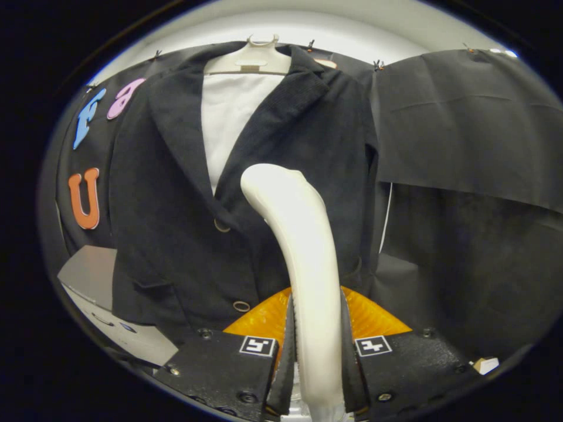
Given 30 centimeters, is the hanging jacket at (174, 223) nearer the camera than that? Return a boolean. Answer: True
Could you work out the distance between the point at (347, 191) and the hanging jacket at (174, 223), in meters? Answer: ~0.222 meters
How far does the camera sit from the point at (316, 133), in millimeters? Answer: Maybe 223 millimeters.
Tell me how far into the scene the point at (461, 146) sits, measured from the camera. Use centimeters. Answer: Close to 34.2 centimeters.
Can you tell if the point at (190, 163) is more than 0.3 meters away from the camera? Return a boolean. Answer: False
